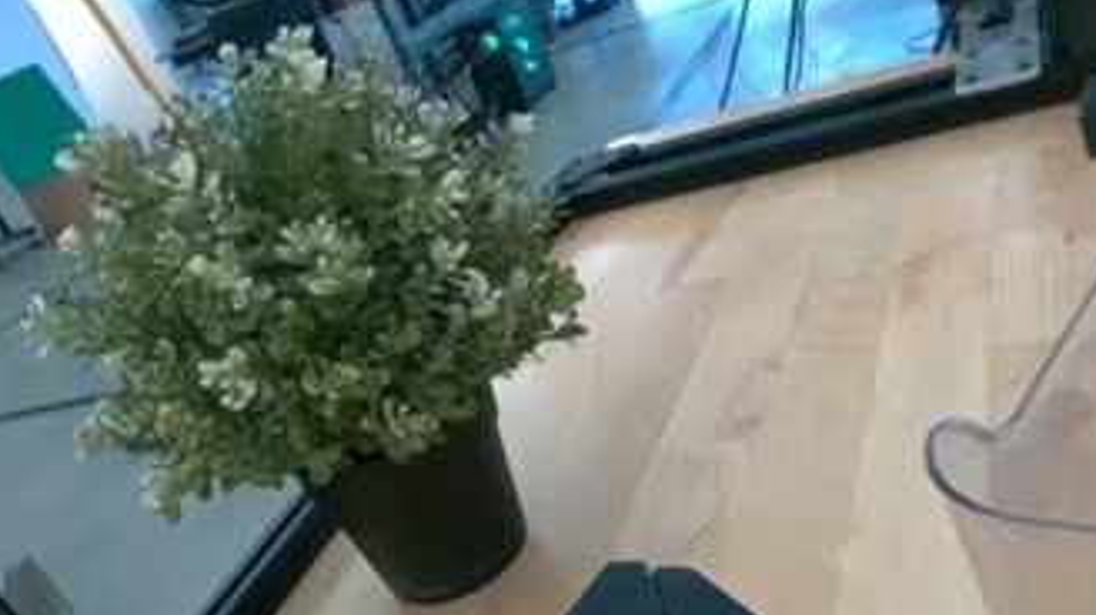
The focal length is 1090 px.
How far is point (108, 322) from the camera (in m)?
0.361
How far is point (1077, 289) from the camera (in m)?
0.474
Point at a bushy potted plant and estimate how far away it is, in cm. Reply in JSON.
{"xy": [322, 285], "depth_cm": 33.0}
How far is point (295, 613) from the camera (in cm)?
48.8
